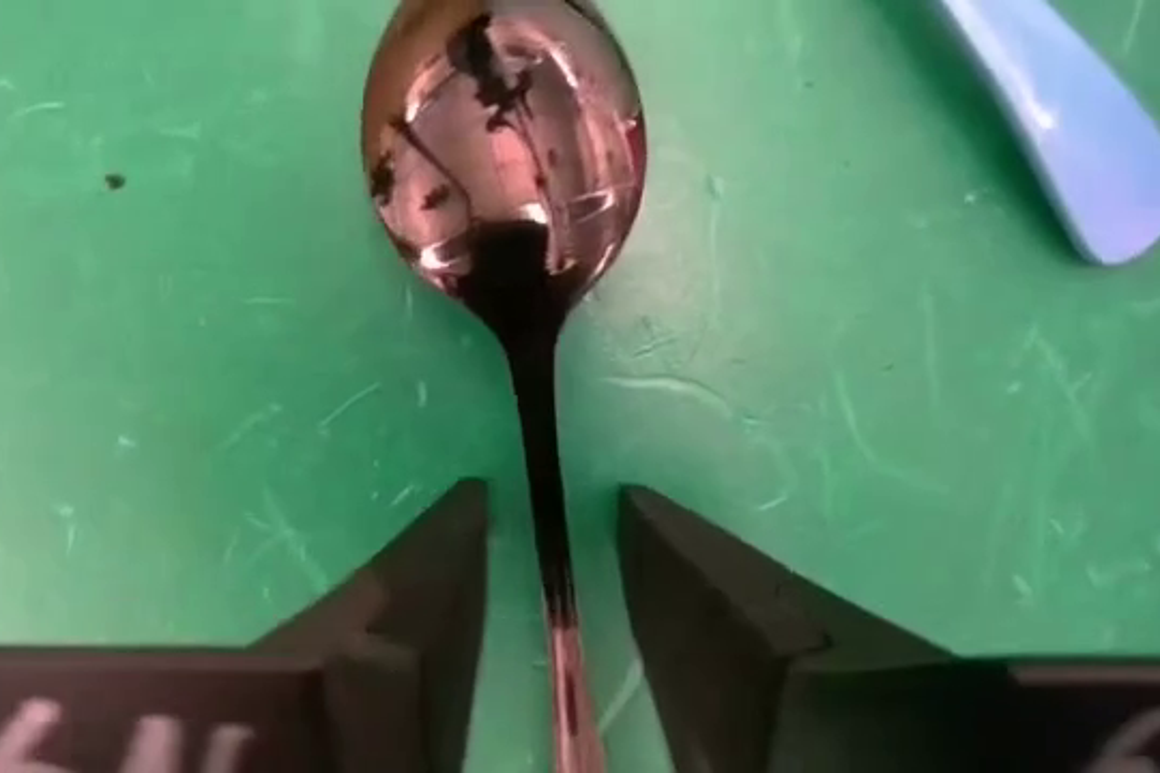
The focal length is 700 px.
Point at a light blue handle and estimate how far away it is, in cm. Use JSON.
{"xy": [1053, 129], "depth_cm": 9.4}
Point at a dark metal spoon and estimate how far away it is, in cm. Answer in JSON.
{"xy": [512, 194], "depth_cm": 8.2}
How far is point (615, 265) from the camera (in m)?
0.097
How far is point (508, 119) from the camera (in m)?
0.081
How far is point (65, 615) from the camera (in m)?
0.100
